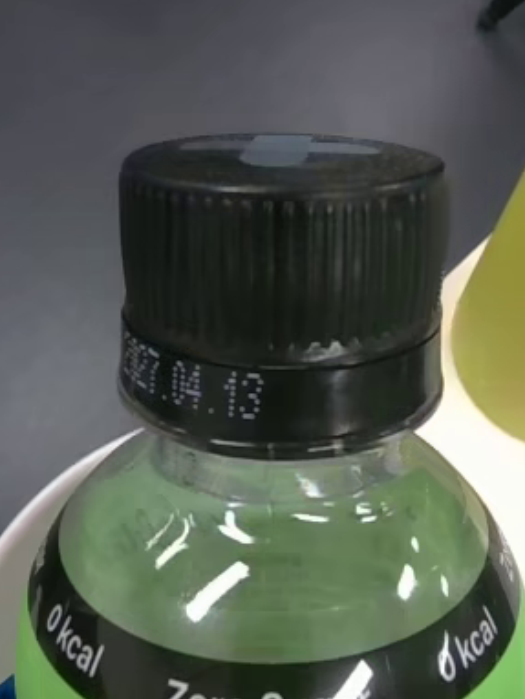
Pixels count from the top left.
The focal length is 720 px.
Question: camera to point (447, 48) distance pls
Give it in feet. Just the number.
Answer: 4.9

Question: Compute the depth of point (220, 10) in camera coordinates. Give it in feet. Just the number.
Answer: 4.9

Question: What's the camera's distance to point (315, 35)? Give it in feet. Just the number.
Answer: 4.9

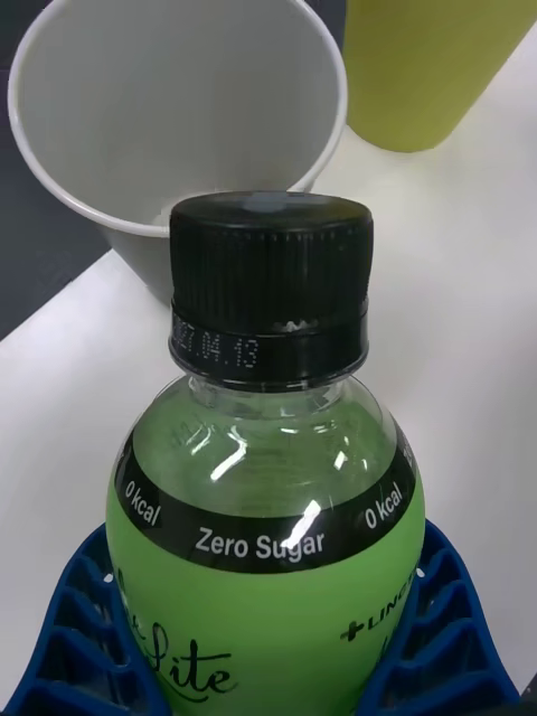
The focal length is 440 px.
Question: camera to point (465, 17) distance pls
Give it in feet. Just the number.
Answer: 1.2

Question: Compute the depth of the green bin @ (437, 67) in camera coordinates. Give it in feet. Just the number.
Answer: 1.3

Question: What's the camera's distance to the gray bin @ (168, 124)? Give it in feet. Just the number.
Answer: 1.3

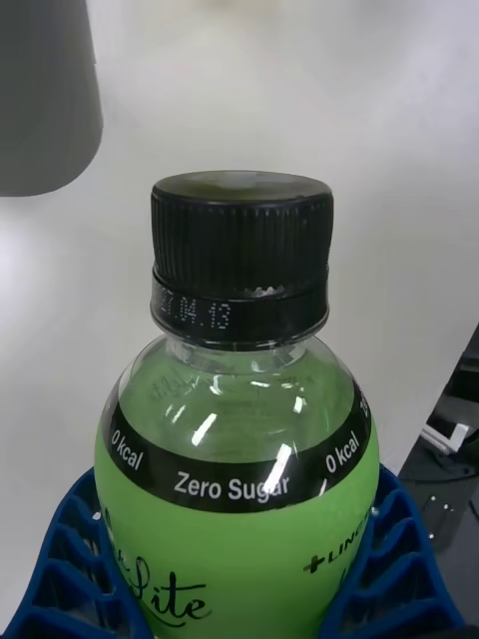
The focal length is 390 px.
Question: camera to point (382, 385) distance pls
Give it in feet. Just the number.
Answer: 1.4

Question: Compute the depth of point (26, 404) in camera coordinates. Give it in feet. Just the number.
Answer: 1.2

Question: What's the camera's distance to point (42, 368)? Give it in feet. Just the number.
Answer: 1.2

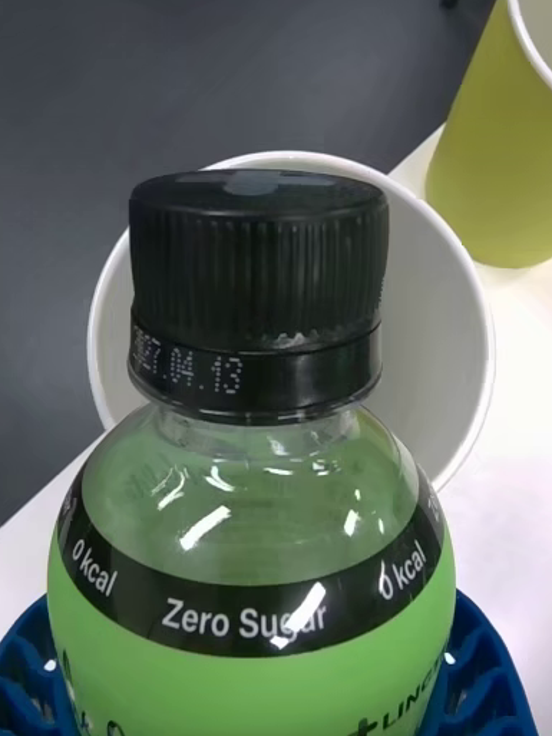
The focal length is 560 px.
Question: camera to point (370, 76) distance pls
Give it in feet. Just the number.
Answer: 4.7

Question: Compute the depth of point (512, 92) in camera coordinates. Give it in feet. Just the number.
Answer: 1.2

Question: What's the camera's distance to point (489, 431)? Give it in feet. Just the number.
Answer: 1.7

